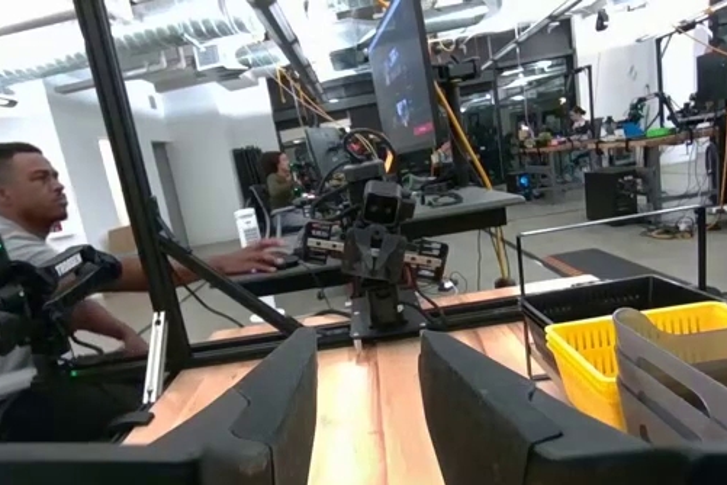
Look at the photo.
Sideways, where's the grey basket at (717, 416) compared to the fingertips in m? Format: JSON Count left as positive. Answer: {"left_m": -0.176}
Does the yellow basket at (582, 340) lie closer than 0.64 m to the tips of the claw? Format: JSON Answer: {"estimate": true}
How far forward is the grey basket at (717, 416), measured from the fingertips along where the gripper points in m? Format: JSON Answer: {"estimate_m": 0.088}
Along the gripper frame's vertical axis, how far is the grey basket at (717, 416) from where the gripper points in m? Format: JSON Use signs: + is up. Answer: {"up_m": -0.091}
